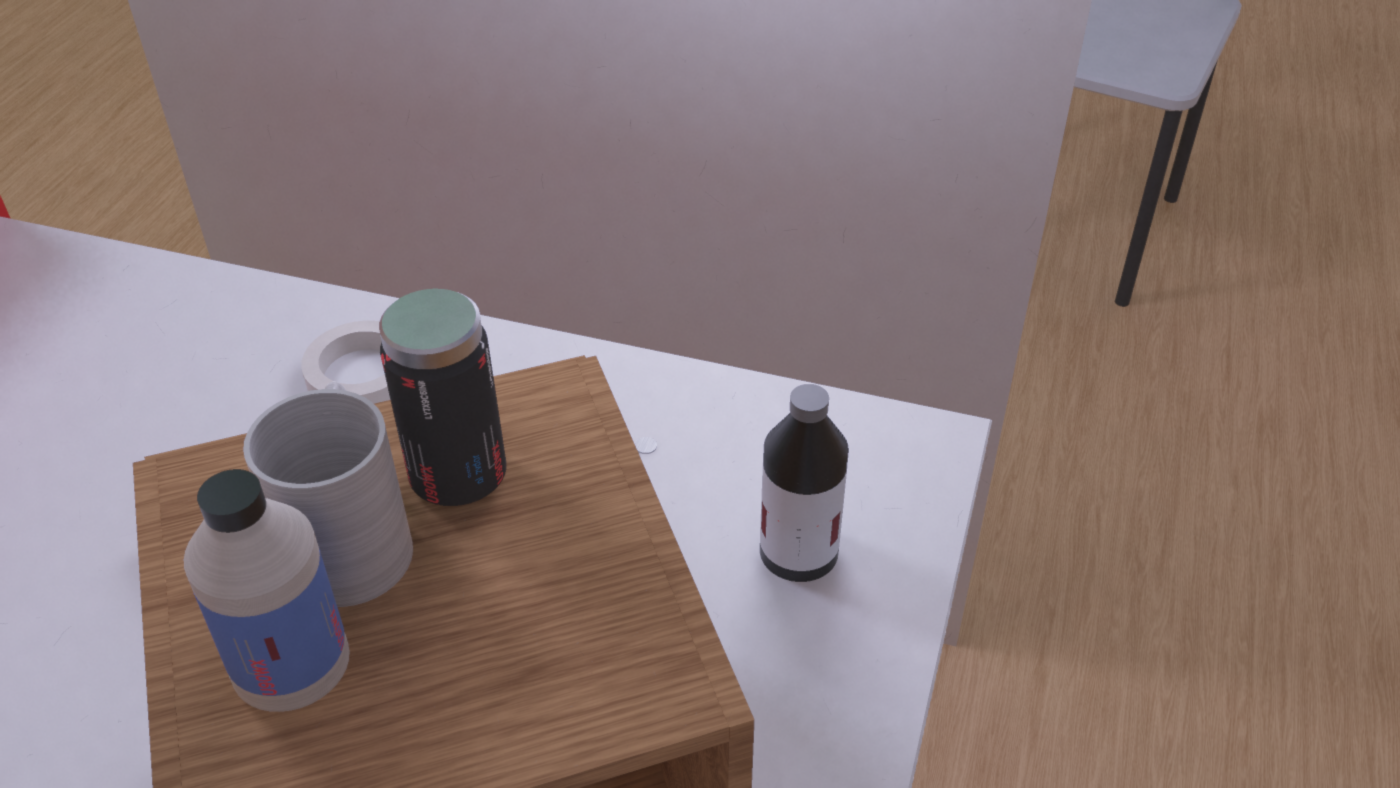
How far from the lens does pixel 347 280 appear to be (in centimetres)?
190.2

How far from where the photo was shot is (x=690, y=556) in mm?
1163

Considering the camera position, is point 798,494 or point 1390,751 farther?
point 1390,751

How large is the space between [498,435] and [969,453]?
1.850ft

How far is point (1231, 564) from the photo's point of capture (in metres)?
2.151

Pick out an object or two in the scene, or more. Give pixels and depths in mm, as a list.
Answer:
- bottle (265, 595): 669 mm
- jar (443, 396): 768 mm

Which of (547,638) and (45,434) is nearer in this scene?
(547,638)

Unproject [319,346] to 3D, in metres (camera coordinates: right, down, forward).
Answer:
(-0.370, -0.046, 1.325)

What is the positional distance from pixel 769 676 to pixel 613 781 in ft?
0.510

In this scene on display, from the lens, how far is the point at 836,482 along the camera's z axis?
107.1 cm

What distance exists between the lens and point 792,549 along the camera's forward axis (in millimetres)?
1115

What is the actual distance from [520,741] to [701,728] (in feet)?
0.315

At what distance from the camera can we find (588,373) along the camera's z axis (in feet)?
3.034

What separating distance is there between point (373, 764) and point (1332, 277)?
245.1 cm

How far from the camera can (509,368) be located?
4.384ft

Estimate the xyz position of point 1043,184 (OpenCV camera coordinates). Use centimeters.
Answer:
(37.0, -22.6, 146.7)

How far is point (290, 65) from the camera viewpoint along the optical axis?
1672 mm
